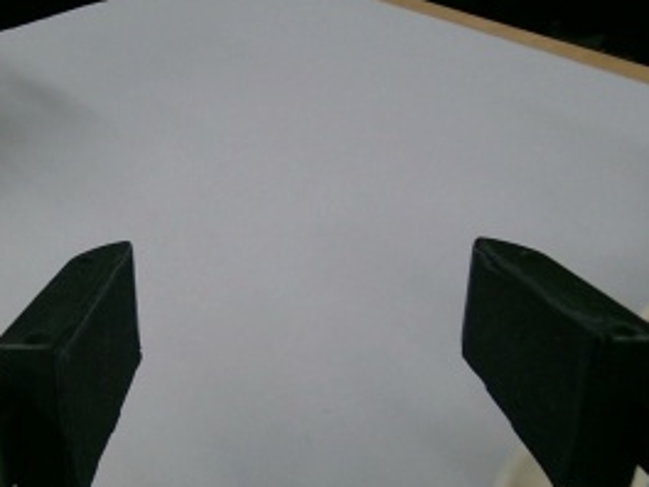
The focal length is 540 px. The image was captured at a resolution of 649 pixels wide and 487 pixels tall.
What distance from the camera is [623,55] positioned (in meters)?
2.000

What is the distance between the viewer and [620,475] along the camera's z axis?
76 mm

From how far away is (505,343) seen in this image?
9.0cm

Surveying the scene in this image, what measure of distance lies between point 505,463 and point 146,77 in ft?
1.141

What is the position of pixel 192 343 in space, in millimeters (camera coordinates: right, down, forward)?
(-56, 42, 223)

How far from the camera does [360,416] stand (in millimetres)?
204

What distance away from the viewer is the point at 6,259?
0.817ft

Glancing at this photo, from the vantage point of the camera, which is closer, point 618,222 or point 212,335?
point 212,335

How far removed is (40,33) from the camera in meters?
0.454

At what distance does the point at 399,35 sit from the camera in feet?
1.518

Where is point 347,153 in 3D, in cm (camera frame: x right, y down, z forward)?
(1.3, -5.5, 33.1)

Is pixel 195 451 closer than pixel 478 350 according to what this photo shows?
No

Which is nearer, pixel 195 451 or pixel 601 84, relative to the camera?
pixel 195 451

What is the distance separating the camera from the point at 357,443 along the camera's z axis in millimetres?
196

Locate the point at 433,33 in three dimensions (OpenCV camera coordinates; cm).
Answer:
(9.2, -18.0, 46.9)

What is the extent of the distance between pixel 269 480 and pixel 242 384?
0.128 feet

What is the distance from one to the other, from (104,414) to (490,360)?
6.3 cm

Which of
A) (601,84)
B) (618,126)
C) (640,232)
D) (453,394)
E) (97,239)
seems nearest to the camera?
(453,394)

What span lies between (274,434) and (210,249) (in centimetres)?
10.3

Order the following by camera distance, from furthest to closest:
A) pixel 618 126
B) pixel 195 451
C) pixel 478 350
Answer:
1. pixel 618 126
2. pixel 195 451
3. pixel 478 350

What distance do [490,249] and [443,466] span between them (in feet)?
0.406

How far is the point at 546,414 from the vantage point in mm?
80
